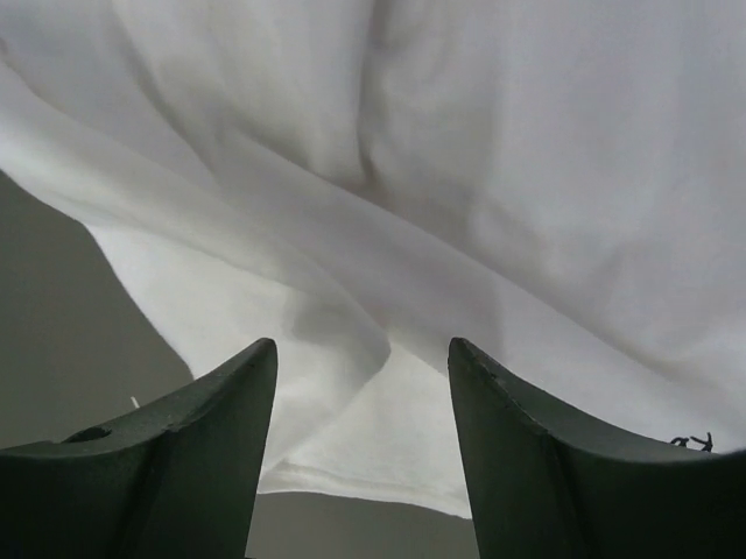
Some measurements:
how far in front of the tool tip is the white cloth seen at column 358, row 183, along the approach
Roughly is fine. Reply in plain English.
6 cm in the pointing direction.

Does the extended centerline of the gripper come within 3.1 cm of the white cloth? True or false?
True.

